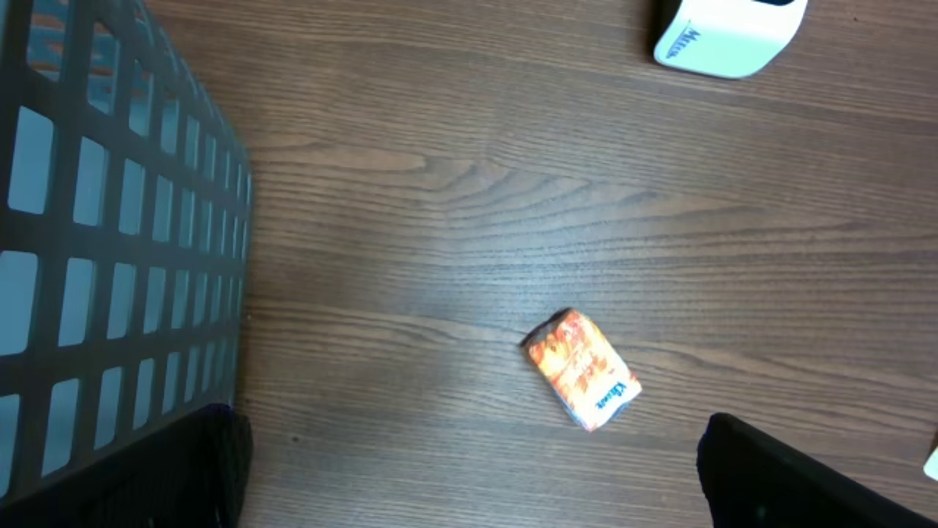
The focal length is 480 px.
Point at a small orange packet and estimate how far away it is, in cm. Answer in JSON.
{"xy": [594, 382], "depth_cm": 33.8}
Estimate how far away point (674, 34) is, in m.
0.351
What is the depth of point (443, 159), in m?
0.369
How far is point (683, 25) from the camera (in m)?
0.343
